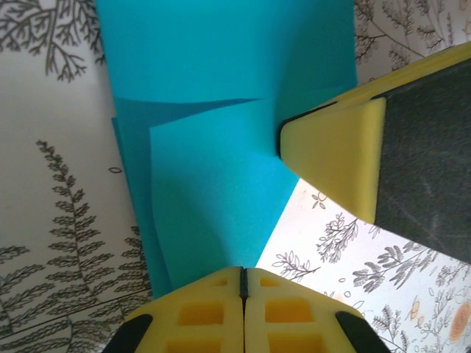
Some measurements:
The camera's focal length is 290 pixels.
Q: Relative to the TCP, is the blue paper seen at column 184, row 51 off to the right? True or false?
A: False
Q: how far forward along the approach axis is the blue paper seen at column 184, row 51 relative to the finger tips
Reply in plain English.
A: Measured along the approach axis, the fingertips are short of the blue paper seen at column 184, row 51 by 2.0 centimetres.
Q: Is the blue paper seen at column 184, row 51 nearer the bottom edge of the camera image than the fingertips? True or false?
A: False.
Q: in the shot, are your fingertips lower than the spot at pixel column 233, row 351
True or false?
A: False.
